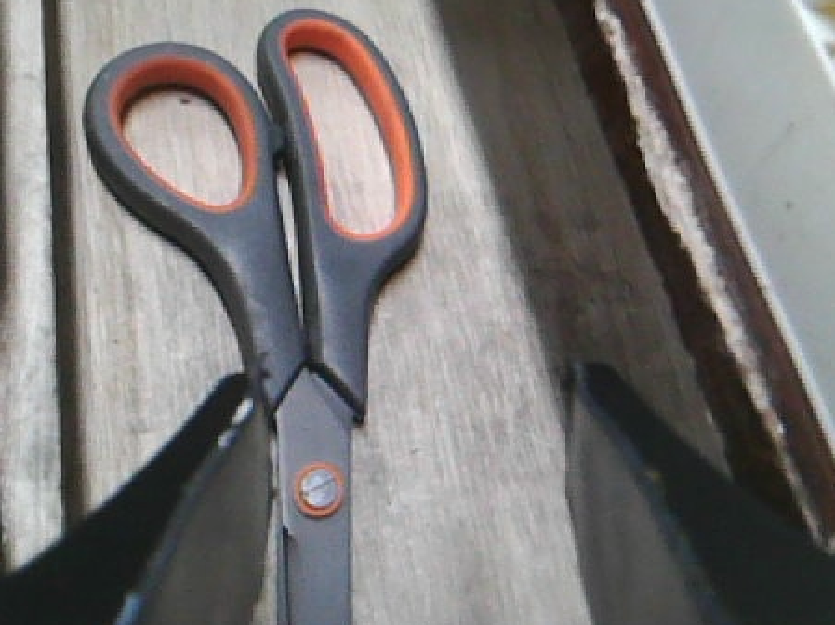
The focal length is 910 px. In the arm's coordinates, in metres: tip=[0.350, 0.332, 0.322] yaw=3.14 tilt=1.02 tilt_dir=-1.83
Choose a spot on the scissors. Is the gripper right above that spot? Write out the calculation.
Scissors: pixel (305, 361)
Going straight down, the gripper lands at: (275, 570)
Gap right in the image: about 0.002 m
Gap up in the image: about 0.039 m
Image right, in the arm's axes = (cos(yaw), sin(yaw)) = (cos(3.14), sin(3.14)) = (-1.000, 0.002)
Image up, in the arm's axes = (-sin(yaw), cos(yaw)) = (-0.002, -1.000)
Move = gap right * image right + gap up * image up = 0.002 * (-1.000, 0.002) + 0.039 * (-0.002, -1.000) = (-0.002, -0.039) m
Target = tip + move = (0.350, 0.332) + (-0.002, -0.039) = (0.348, 0.293) m
Distance to move = sqrt((-0.002)^2 + (-0.039)^2) = 0.039 m
Lined up (within 0.02 m)? 0.039 >= 0.02, so no
